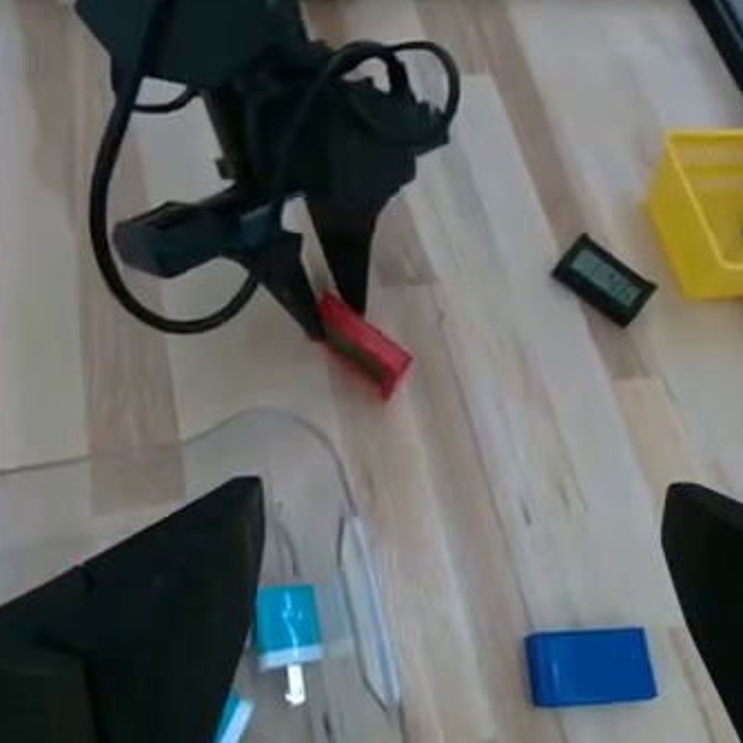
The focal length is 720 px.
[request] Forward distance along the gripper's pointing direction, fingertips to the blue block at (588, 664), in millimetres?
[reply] 195 millimetres
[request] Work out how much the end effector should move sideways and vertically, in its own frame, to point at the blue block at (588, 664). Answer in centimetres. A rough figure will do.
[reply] right 9 centimetres and down 20 centimetres
